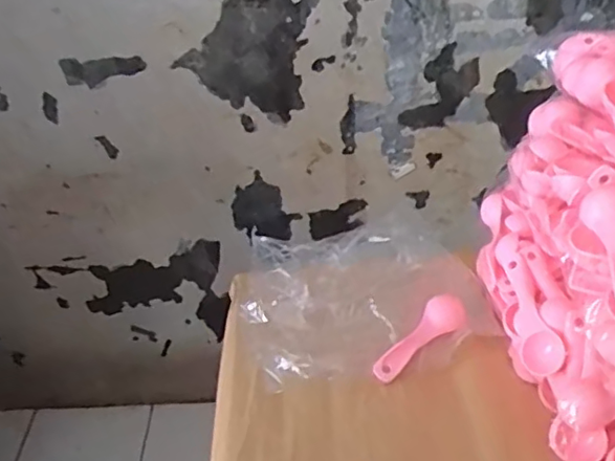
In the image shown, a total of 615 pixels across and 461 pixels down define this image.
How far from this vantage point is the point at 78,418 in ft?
5.417

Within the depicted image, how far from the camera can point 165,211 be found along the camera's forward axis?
1.275 meters

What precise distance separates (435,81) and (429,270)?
0.573 m

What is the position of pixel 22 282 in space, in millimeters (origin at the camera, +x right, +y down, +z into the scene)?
(-660, 120, 1434)

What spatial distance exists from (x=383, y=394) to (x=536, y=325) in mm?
140

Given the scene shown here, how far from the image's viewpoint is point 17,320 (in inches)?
59.84

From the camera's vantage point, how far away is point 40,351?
157.6 centimetres

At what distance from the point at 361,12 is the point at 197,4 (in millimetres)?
270

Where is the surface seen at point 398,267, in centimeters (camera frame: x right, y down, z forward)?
(9.1, 3.7, 61.7)

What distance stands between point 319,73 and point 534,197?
0.630 metres

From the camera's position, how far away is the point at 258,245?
0.687m

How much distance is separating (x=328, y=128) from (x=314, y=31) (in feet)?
0.592

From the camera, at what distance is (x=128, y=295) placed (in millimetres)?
1433

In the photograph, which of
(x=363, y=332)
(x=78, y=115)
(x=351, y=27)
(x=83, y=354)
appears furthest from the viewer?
(x=83, y=354)

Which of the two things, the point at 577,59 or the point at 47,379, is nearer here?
the point at 577,59

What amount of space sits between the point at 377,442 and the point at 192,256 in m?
0.913

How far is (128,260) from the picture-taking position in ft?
4.481

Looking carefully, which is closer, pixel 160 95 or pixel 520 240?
pixel 520 240

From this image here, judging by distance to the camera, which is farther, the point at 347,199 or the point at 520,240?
the point at 347,199

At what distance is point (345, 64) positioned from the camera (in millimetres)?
1069

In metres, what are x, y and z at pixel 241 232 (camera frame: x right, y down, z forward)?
(-0.138, 0.003, 1.294)

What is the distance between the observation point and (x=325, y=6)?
1015 mm

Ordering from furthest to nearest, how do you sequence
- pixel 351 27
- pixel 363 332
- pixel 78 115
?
pixel 78 115 → pixel 351 27 → pixel 363 332
